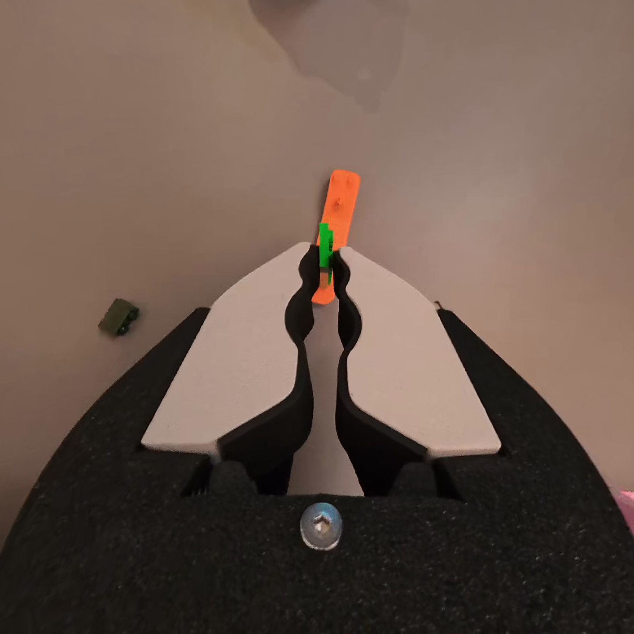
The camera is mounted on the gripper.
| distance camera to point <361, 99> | 19.7 cm. |
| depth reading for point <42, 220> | 19.1 cm. |
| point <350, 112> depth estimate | 19.6 cm. |
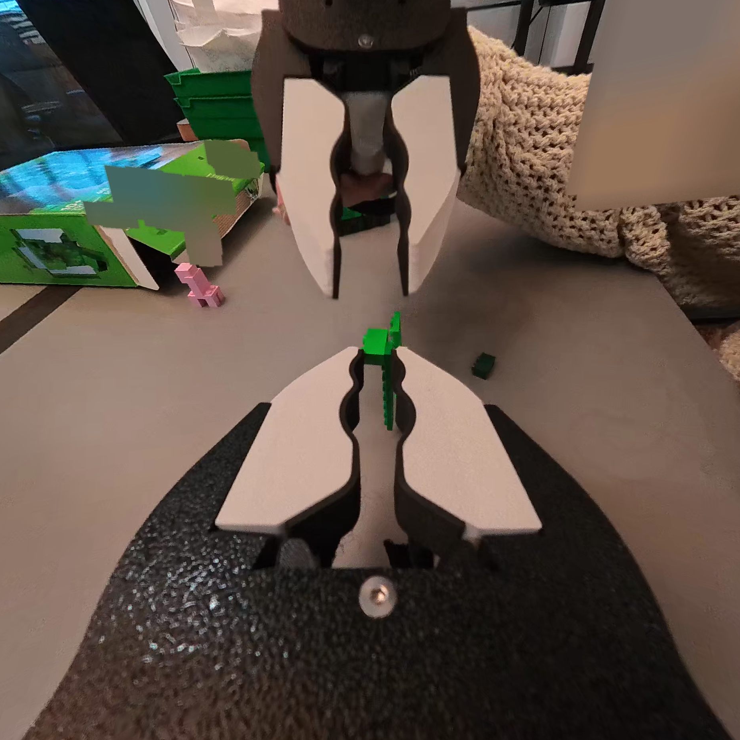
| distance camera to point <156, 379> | 24.8 cm. |
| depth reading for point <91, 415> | 23.1 cm. |
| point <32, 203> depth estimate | 31.3 cm. |
